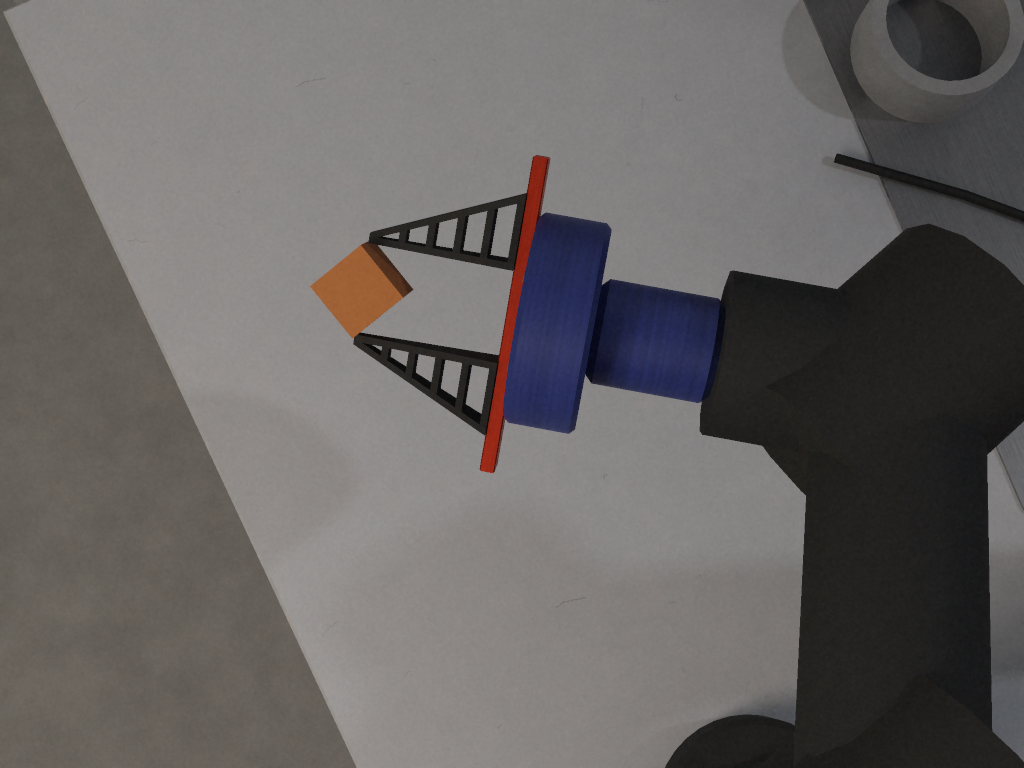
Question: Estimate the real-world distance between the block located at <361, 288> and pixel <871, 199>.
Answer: 45.7 centimetres

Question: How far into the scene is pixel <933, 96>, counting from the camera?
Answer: 85.3 centimetres

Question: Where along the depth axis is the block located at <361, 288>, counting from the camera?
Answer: 54.0 centimetres

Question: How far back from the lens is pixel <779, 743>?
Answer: 79.5 centimetres

